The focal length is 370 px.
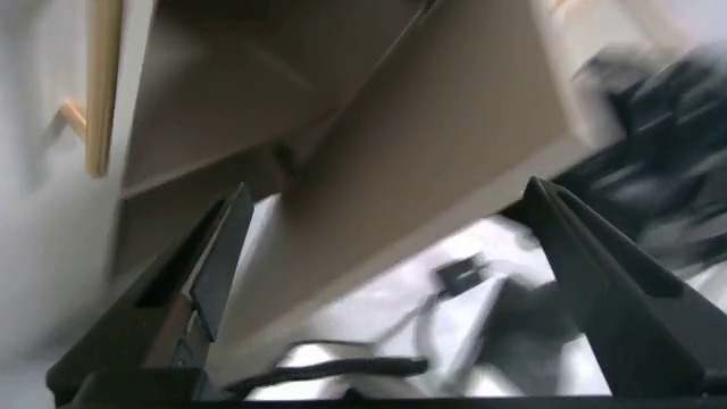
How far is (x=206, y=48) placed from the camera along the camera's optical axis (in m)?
0.508

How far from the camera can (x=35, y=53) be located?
0.167 m

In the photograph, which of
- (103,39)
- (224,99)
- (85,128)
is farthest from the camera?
(224,99)

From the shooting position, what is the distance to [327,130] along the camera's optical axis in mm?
655

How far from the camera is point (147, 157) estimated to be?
387 millimetres

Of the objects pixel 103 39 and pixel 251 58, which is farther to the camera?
pixel 251 58

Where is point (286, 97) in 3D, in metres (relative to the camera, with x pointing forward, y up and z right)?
(0.562, 0.170, -0.113)

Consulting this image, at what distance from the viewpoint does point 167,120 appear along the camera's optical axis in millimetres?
420

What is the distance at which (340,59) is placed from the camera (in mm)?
580

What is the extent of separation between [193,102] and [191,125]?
3.7 centimetres

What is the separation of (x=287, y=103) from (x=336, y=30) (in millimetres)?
136

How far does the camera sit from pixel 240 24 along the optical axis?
573mm

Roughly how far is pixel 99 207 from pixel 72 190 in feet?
0.177

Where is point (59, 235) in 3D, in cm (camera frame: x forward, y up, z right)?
(32.6, -2.4, -26.9)

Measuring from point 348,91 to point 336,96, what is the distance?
0.087ft

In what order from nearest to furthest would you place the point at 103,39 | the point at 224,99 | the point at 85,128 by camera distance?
1. the point at 103,39
2. the point at 85,128
3. the point at 224,99

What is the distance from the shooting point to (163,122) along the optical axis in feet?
1.367

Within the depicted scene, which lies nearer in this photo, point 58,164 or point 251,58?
point 58,164

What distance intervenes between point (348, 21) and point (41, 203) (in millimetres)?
444

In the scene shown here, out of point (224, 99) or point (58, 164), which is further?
point (224, 99)

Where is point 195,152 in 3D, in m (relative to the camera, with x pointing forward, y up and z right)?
(0.425, 0.064, -0.191)

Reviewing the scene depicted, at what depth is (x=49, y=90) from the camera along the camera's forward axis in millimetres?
189

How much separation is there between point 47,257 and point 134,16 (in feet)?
0.940
